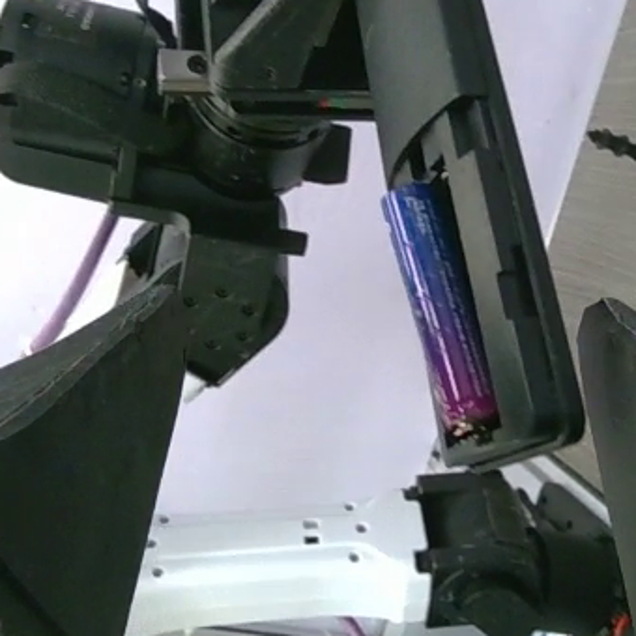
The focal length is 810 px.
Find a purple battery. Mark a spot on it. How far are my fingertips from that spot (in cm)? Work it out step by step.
Where the fingertips would meet: at (380, 317), depth ≈ 14.9 cm
Purple battery: at (412, 204), depth ≈ 14.3 cm
Forward = object depth - fingertip depth = 14.3 - 14.9 = -0.6 cm
Right of the fingertips ≈ 0.6 cm
Down from the fingertips ≈ -2.0 cm
Total distance = √(forward² + right² + down²) = √((-0.6)² + 0.6² + (-2.0)²) = 2.2 cm
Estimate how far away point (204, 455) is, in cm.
76.6
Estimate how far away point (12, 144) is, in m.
0.297
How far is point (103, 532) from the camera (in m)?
0.110
